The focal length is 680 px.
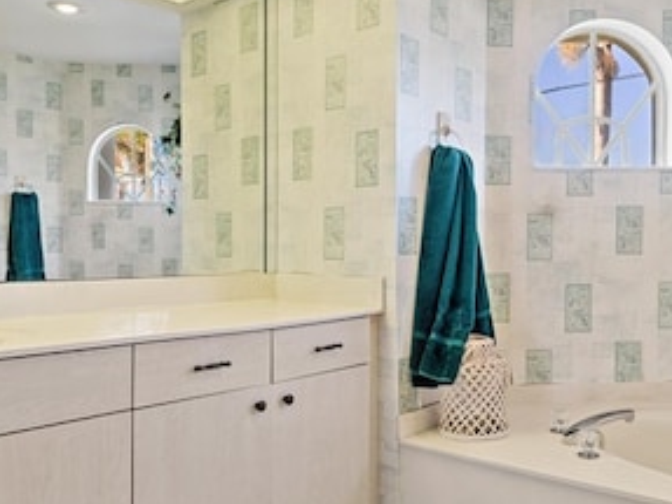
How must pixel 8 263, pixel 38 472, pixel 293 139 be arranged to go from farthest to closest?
pixel 293 139 → pixel 8 263 → pixel 38 472

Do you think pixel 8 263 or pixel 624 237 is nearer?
pixel 8 263

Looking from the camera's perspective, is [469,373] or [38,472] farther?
[469,373]

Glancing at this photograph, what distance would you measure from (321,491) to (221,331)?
2.10ft

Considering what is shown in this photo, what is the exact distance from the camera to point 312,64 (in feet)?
8.04

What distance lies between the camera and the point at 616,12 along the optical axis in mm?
2693

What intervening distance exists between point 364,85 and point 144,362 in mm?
1191

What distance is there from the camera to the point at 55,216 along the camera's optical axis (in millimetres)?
2076

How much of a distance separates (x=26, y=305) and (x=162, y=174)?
619 millimetres

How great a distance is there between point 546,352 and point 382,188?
3.42 ft

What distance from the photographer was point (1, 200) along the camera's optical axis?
198 cm

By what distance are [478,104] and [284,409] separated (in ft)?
4.53

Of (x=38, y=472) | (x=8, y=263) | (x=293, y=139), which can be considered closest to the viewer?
(x=38, y=472)

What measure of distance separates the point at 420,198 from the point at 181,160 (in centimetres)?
84

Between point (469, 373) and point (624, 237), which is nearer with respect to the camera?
point (469, 373)

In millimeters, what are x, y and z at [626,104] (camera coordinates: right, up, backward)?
(1231, 625, -2818)

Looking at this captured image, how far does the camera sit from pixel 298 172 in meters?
2.50

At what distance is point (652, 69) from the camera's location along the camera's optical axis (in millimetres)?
2799

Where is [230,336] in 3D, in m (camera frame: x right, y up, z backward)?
(-0.28, -0.22, -1.81)

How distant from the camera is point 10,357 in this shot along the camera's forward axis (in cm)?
139

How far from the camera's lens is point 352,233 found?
234cm

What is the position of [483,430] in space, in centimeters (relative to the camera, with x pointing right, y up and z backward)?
(49, -59, -225)

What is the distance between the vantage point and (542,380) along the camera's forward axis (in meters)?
2.71
